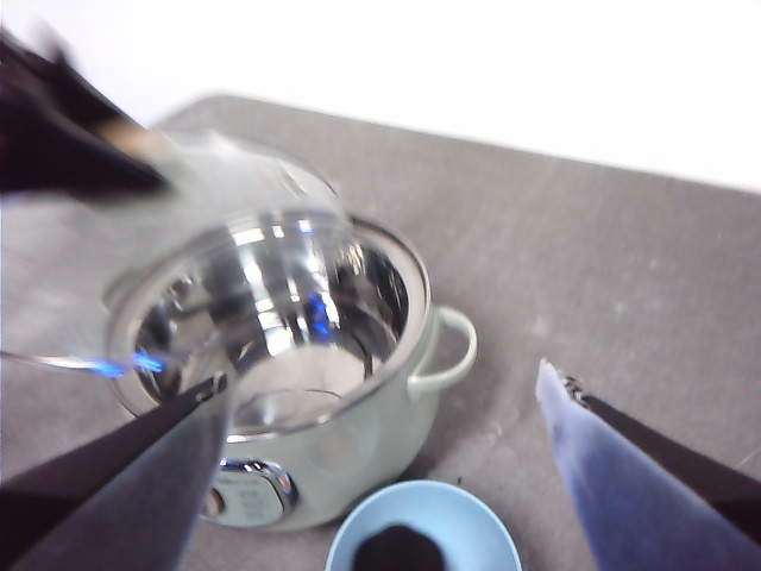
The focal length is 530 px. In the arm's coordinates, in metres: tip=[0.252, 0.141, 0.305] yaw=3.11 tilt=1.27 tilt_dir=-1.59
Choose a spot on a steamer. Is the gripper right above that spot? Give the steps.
Steamer: at (358, 439)
Spot straight below the gripper: below the image
Gap right in the image ≈ -0.025 m
Gap up in the image ≈ 0.118 m
Image right, in the arm's axes = (cos(yaw), sin(yaw)) = (cos(3.11), sin(3.11)) = (-1.000, 0.032)
Image up, in the arm's axes = (-sin(yaw), cos(yaw)) = (-0.032, -1.000)
Move = gap right × image right + gap up × image up = -0.025 × (-1.000, 0.032) + 0.118 × (-0.032, -1.000) = (0.021, -0.119) m
New position = tip + move = (0.252, 0.141) + (0.021, -0.119) = (0.273, 0.022) m
Distance to move = √(0.021² + (-0.119)²) = 0.121 m
Lined up (within 0.02 m)? 0.121 ≥ 0.02, so no
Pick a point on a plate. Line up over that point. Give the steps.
Plate: at (476, 522)
Spot straight below the gripper: below the image
Gap right in the image ≈ 0.052 m
Gap up in the image ≈ 0.095 m
Image right, in the arm's axes = (cos(yaw), sin(yaw)) = (cos(3.11), sin(3.11)) = (-1.000, 0.032)
Image up, in the arm's axes = (-sin(yaw), cos(yaw)) = (-0.032, -1.000)
Move = gap right × image right + gap up × image up = 0.052 × (-1.000, 0.032) + 0.095 × (-0.032, -1.000) = (-0.055, -0.093) m
New position = tip + move = (0.252, 0.141) + (-0.055, -0.093) = (0.197, 0.048) m
Distance to move = √((-0.055)² + (-0.093)²) = 0.108 m
Lined up to begin with (within 0.02 m)? 0.108 ≥ 0.02, so no
